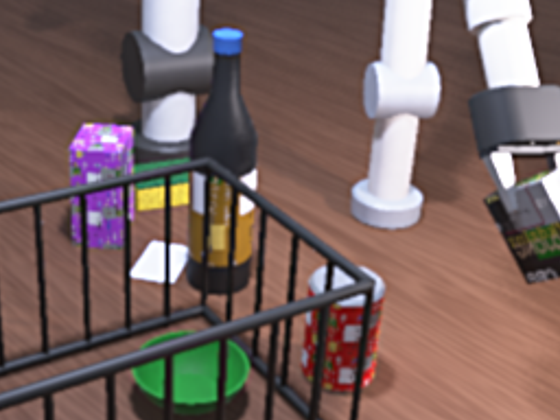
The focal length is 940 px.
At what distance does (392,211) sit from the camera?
124.0 cm

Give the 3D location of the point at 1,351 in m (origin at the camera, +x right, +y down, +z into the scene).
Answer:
(-0.275, 0.139, 0.909)

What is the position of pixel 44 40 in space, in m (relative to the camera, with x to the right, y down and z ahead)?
(-0.481, -0.347, 1.885)

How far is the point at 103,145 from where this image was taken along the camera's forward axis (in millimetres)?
1114

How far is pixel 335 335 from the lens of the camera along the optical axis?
909mm

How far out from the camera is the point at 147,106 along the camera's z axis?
1.37m

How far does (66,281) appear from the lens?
1090mm

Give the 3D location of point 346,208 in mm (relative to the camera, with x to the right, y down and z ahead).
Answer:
(91, -2, 1302)

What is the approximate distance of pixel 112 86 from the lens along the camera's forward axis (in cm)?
167.2

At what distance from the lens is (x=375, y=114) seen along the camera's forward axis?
3.910 feet

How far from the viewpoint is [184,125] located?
1.38m

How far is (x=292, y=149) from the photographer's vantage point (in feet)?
4.82
